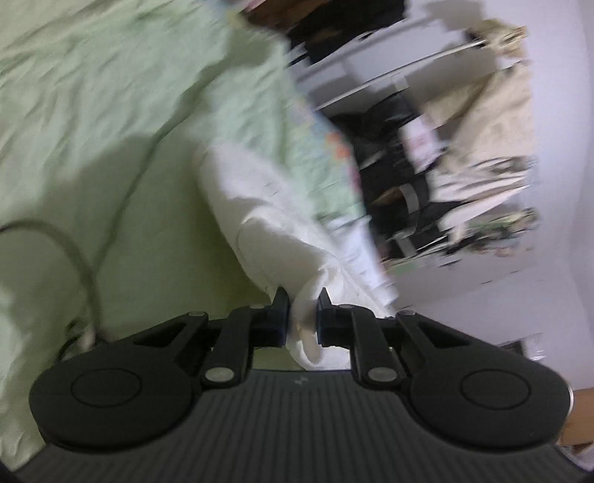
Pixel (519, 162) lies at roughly 1.200 m from the camera.
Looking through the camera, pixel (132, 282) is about 0.227 m away.
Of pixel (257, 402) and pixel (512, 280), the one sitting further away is pixel (512, 280).
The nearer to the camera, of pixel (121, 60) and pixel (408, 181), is pixel (121, 60).
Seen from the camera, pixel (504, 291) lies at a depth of 2.321 m.
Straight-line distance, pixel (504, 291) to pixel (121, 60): 3.267 m.
